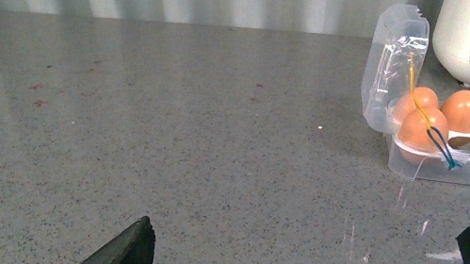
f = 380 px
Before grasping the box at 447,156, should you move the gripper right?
yes
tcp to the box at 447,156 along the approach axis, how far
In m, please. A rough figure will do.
roughly 0.20 m
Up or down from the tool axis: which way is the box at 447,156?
down
